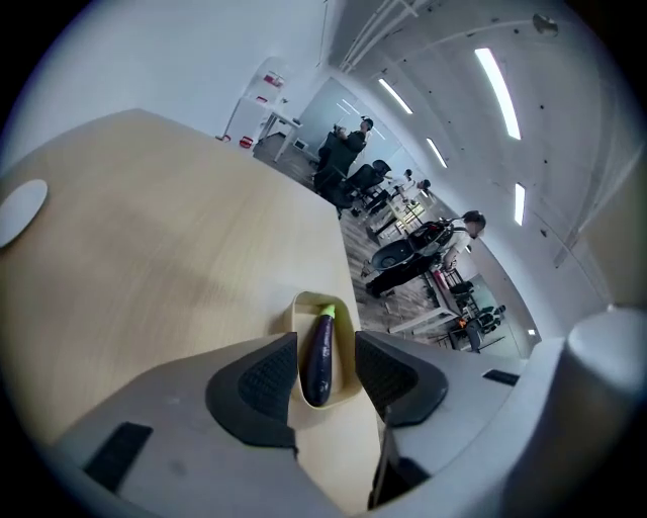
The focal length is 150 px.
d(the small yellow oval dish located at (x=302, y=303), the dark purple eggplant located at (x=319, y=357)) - 9.7 cm
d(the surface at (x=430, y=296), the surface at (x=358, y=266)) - 286.5 cm
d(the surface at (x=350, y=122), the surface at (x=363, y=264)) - 383.0 cm
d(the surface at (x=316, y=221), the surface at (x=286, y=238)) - 16.6 cm
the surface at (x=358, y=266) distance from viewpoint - 193.4 cm
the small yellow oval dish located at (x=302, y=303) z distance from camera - 26.2 cm
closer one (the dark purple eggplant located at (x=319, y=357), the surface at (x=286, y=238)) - The dark purple eggplant located at (x=319, y=357)
